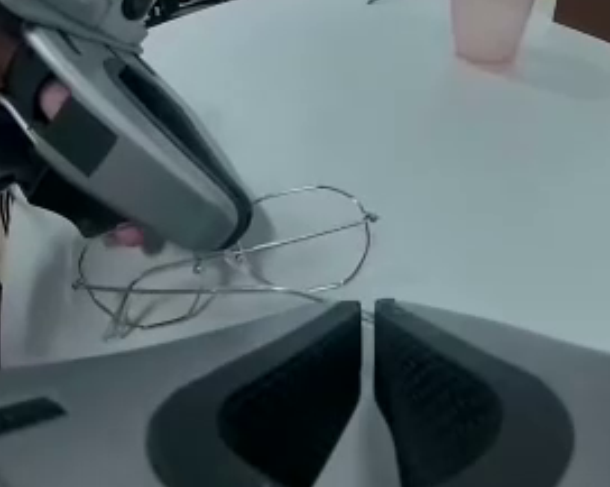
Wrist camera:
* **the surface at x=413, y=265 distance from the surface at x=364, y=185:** 2.3 inches
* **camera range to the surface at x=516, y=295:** 5.2 inches
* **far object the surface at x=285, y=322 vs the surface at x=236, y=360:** the surface at x=285, y=322
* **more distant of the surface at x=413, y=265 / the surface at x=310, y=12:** the surface at x=310, y=12
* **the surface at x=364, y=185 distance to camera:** 7.4 inches
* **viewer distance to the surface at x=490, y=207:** 6.3 inches
